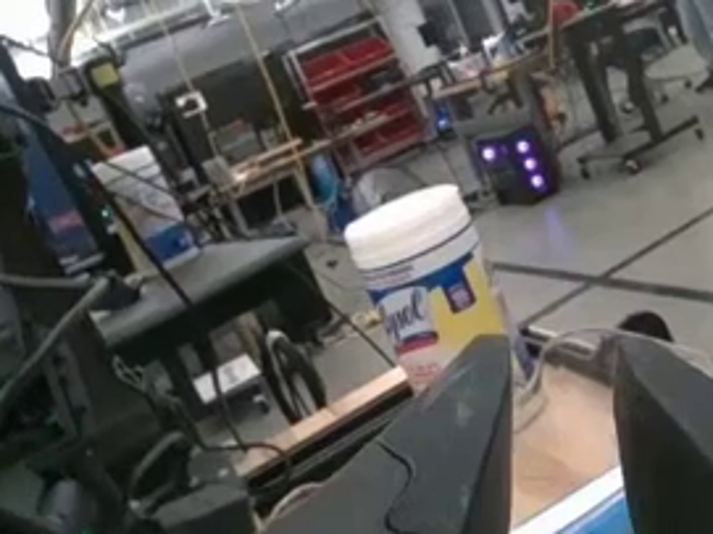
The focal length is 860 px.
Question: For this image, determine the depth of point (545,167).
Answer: 491.2 cm

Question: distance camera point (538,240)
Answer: 431.2 cm

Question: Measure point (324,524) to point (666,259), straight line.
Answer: 357.8 cm

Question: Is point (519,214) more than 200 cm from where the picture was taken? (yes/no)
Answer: yes

